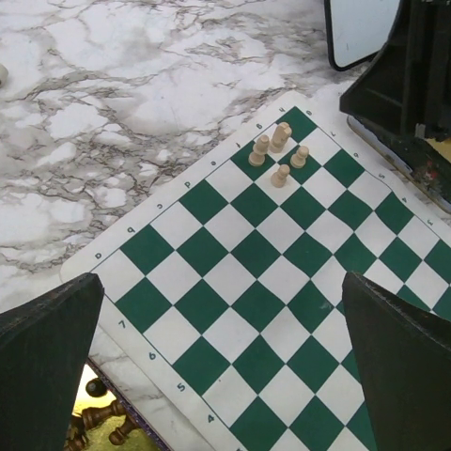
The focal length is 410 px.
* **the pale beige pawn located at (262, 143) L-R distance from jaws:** right 3.1cm
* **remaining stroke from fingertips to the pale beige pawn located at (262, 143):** 24.5cm
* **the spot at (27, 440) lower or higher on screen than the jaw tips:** lower
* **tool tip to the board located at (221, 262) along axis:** 14.6cm
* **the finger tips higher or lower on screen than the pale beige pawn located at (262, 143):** lower
